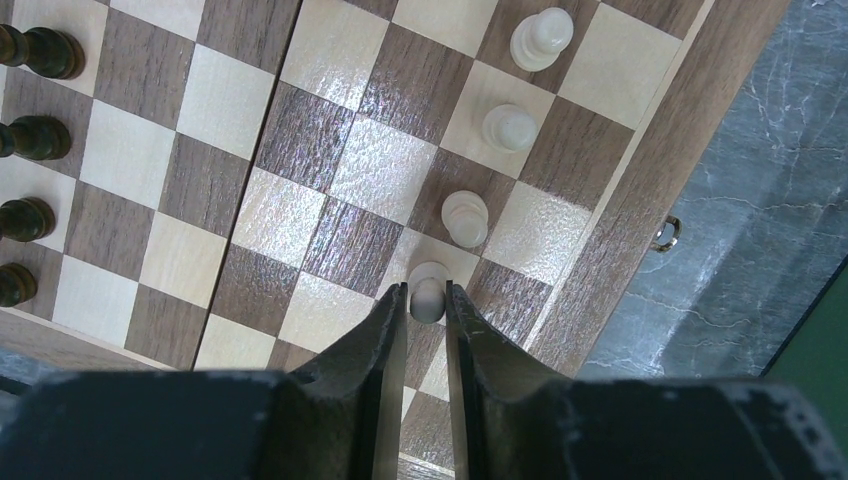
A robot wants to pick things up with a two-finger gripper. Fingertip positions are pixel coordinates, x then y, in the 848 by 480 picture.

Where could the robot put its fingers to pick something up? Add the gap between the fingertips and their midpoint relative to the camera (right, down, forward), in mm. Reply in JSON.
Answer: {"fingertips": [[414, 224], [515, 198]], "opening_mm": 35, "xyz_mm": [11, -10, 148]}

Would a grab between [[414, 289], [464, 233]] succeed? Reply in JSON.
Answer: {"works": false, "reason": "misses"}

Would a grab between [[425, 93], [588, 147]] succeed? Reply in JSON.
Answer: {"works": true}

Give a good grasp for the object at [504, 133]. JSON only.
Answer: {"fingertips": [[454, 134], [553, 122]]}

